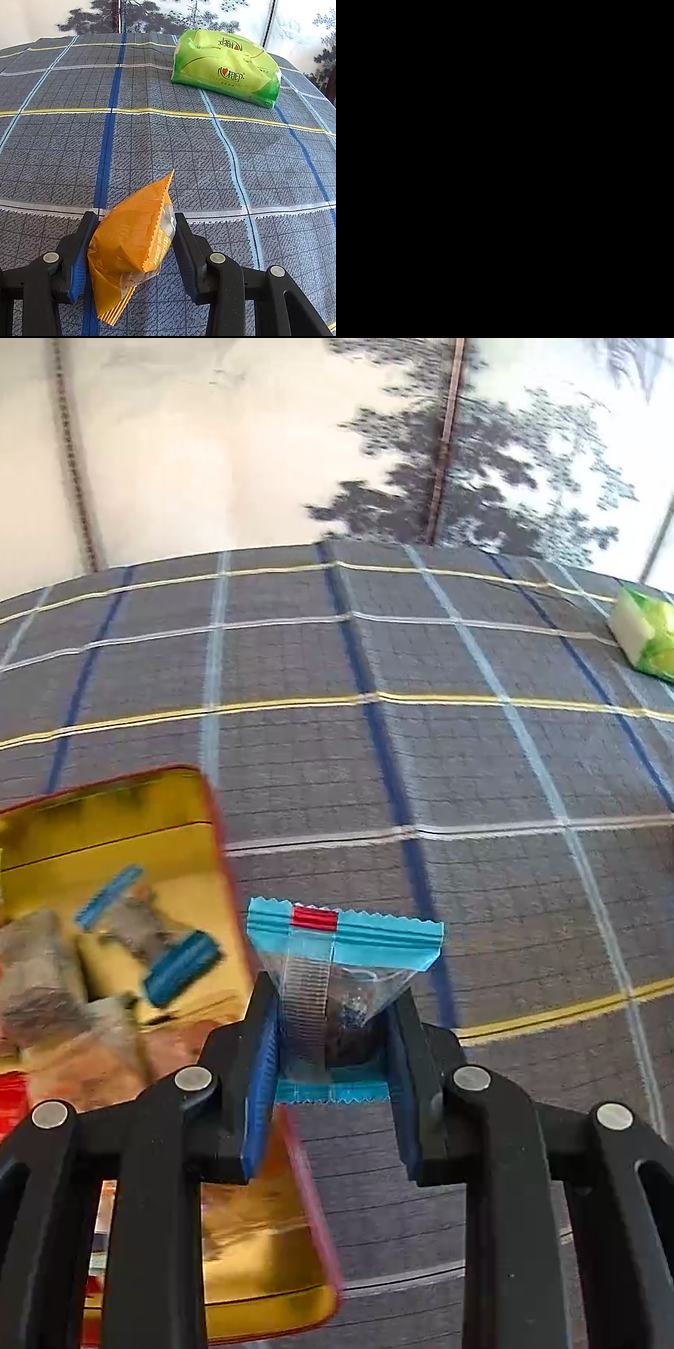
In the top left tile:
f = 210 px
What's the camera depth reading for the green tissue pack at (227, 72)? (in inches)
The camera is 8 in from the green tissue pack at (227, 72).
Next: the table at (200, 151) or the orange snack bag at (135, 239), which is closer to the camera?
The closer one is the orange snack bag.
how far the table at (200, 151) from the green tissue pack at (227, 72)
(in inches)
I'd say 4 in.
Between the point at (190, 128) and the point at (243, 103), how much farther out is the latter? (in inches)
Approximately 2 in.
